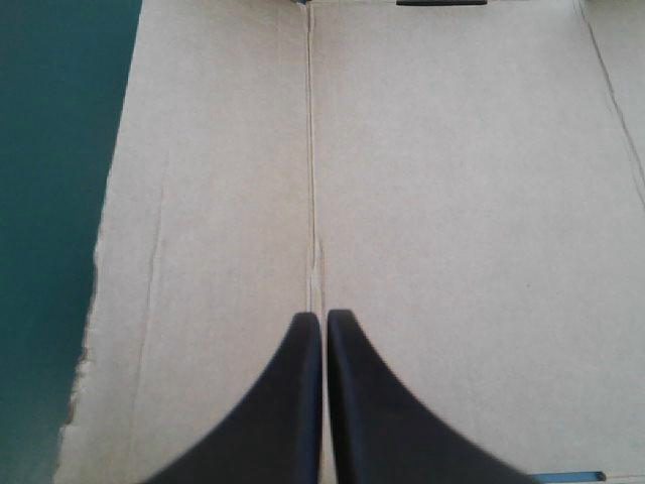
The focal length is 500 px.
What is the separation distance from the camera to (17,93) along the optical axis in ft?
0.979

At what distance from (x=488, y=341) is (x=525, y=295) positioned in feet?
0.099

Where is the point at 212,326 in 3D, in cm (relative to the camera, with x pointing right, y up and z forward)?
(-5.0, -5.1, 23.5)

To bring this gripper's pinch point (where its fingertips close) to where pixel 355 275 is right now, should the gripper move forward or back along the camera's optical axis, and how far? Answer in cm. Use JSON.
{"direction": "forward", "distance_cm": 12.5}

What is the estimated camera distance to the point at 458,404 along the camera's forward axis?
21.9 centimetres

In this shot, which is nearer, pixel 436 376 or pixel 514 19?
pixel 436 376

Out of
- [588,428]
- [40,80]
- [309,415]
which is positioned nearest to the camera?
[309,415]

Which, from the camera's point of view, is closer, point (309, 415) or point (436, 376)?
point (309, 415)

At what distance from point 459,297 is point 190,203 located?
0.475 ft

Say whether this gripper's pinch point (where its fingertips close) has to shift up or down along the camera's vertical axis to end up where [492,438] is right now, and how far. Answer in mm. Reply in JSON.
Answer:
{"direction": "down", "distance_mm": 62}

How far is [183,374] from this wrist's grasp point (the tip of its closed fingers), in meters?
0.128

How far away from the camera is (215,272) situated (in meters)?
0.247

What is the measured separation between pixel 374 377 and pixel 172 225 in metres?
0.194

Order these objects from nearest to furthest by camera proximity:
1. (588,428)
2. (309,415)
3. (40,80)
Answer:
(309,415) < (588,428) < (40,80)

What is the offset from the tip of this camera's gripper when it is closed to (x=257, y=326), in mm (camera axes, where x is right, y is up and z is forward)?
(-30, -20, 114)

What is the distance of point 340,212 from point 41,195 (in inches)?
6.24

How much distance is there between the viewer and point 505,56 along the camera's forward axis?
1.017ft

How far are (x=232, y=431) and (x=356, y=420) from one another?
1.8cm

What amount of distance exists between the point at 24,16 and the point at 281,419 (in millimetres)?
352

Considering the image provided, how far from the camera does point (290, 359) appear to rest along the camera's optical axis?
0.092 meters

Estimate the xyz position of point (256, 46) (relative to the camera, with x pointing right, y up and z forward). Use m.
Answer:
(-0.039, 0.107, 0.314)

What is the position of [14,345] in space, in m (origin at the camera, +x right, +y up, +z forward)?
(-0.140, -0.059, 0.231)

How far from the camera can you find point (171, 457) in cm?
21.0

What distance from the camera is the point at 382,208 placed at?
0.861 feet

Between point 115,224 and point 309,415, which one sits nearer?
point 309,415

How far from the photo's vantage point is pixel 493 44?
1.032 feet

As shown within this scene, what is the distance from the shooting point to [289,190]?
26.8 cm
